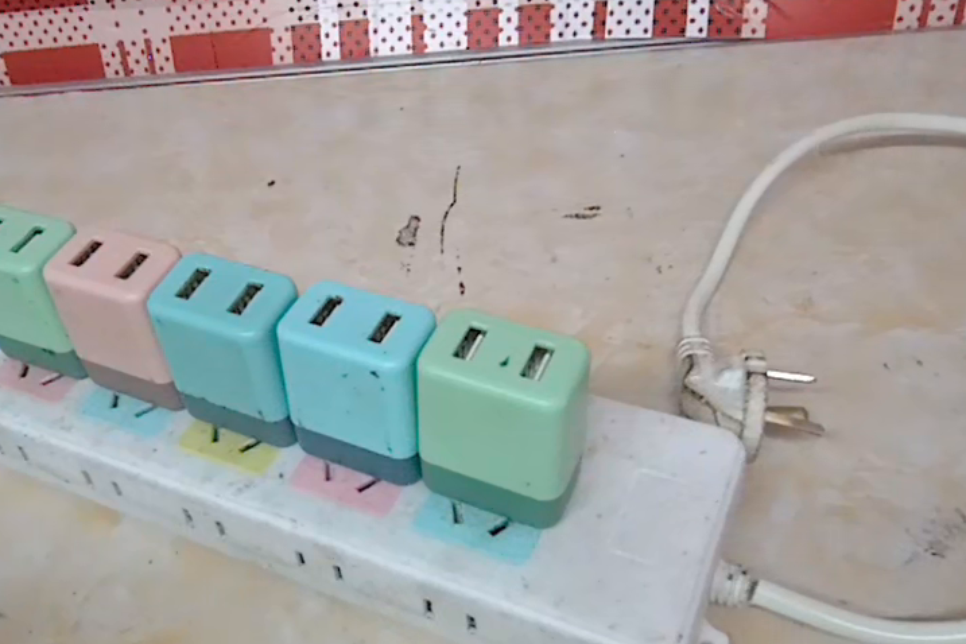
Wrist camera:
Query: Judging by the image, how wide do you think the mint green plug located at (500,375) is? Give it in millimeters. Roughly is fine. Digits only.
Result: 44
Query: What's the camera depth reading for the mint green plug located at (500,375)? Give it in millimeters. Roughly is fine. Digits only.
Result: 222
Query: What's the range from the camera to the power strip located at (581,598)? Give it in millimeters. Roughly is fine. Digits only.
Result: 233
